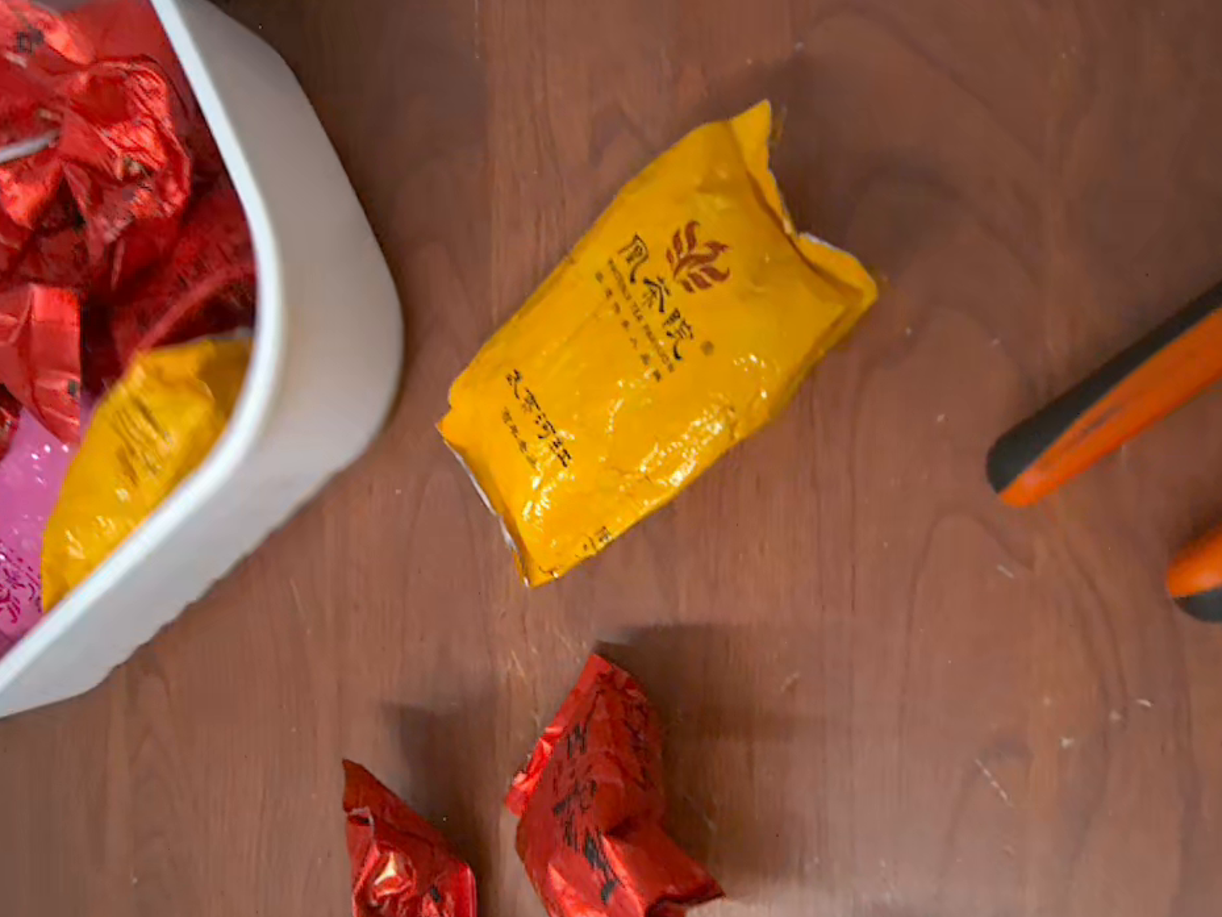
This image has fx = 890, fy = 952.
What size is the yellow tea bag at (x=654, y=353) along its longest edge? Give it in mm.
99 mm end to end.

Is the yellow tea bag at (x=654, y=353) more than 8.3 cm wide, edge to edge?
nope

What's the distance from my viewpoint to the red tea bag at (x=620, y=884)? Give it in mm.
About 185 mm.

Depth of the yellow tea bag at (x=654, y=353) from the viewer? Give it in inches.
That's 7.8 in.

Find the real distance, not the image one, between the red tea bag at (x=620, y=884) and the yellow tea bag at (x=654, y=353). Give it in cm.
Approximately 10.7 cm.

